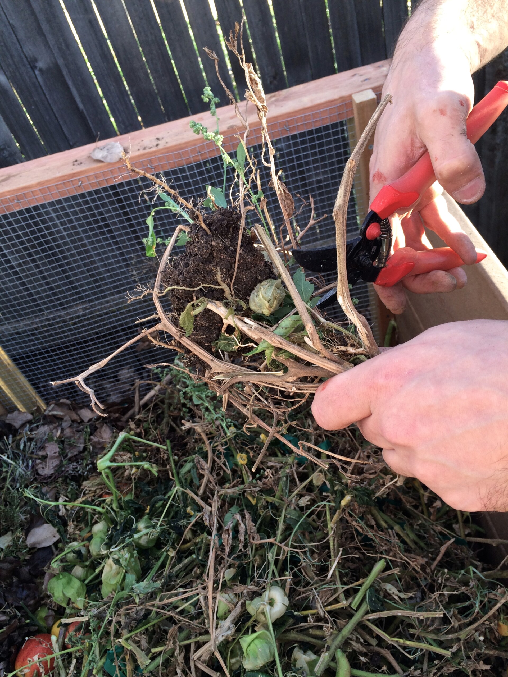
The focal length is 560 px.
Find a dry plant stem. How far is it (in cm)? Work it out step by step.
Pixel: (341, 232)
Edges: (370, 354), (388, 94)
Span in the image = √((388 − 370)² + (354 − 94)²) = 261 px
Physical span ≈ 15.7 cm
Depth = focal length × physical span / span in the image = 560 × 15.7 / 261 = 33.7 cm
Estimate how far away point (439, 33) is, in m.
0.48
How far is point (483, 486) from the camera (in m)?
0.34
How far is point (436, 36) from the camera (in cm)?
47.7
